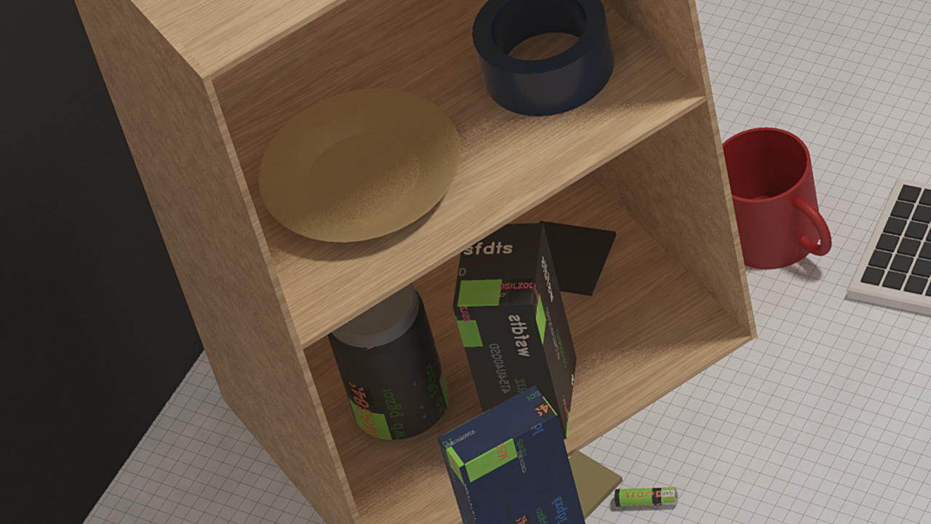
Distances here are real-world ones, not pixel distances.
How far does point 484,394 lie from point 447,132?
10.10 inches

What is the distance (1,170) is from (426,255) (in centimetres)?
67.3

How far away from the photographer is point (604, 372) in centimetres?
294.6

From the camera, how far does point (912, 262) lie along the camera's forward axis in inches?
116.18

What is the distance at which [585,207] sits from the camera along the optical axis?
307.0 centimetres

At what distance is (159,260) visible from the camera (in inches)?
137.56

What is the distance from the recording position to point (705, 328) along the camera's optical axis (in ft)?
9.700

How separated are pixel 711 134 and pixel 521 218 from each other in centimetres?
35.2

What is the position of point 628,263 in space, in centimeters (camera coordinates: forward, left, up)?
(302.0, -14.0, -0.1)

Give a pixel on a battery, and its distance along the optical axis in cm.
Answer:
(646, 496), 284.3 cm

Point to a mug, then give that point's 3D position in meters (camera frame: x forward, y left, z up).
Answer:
(774, 198), at (2.929, -0.258, 0.053)

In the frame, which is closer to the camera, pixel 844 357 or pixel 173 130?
pixel 173 130

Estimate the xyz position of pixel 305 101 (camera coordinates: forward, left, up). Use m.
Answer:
(2.799, 0.128, 0.128)

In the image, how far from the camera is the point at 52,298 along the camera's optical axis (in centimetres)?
333.9

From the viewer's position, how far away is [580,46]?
106.92 inches

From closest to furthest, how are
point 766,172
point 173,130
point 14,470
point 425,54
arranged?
point 173,130
point 425,54
point 766,172
point 14,470

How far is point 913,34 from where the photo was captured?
10.311 feet

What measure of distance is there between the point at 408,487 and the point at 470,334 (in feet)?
0.539

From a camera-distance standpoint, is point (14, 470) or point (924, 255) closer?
point (924, 255)
